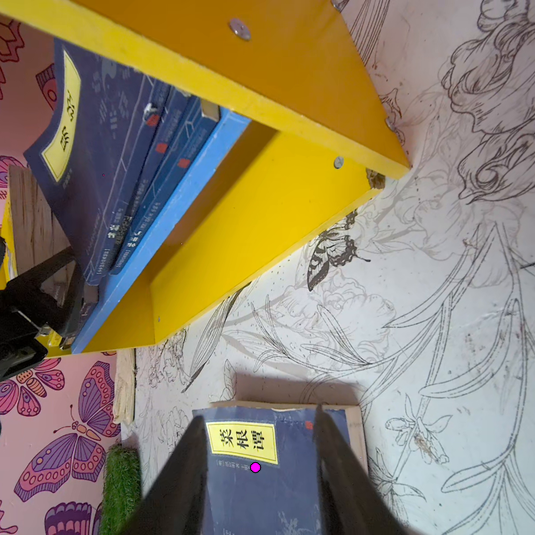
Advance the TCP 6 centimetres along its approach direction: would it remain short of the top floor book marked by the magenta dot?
yes

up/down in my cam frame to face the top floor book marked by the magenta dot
down

